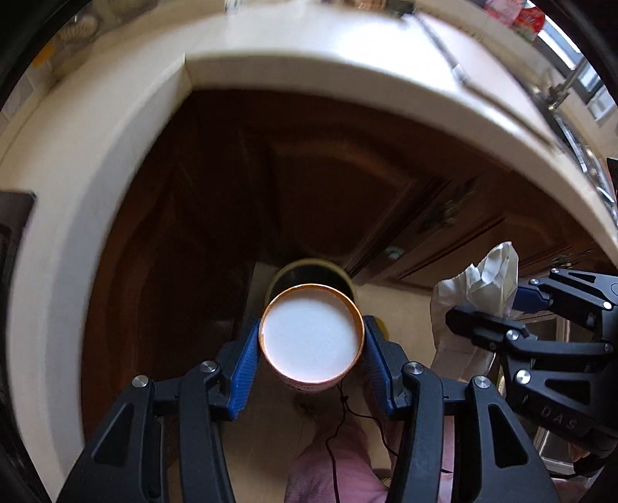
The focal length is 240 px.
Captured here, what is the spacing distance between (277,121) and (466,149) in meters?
0.20

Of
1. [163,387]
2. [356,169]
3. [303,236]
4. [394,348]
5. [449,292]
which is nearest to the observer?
[163,387]

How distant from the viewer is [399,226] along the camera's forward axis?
1.208ft

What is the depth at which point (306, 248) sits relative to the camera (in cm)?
59.2

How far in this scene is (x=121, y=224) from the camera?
15.1cm

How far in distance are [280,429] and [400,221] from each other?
0.75m

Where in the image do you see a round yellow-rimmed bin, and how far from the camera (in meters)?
(313,273), 0.681 meters

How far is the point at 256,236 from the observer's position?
1.951 feet

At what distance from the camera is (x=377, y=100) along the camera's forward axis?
0.16 m

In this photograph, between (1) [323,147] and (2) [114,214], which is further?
(1) [323,147]

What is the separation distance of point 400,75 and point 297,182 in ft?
0.71

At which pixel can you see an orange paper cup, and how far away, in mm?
(311, 335), 107 mm

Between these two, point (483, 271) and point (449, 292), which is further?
point (449, 292)

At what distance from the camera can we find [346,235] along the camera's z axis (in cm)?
46.7

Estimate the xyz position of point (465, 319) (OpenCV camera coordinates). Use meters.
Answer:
(0.087, 0.031, 0.108)

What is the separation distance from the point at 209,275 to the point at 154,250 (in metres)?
0.20

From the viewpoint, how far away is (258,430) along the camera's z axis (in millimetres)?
660

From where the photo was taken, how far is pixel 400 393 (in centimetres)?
6.5

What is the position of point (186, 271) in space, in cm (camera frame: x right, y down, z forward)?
(-17.4, 1.3, 31.2)
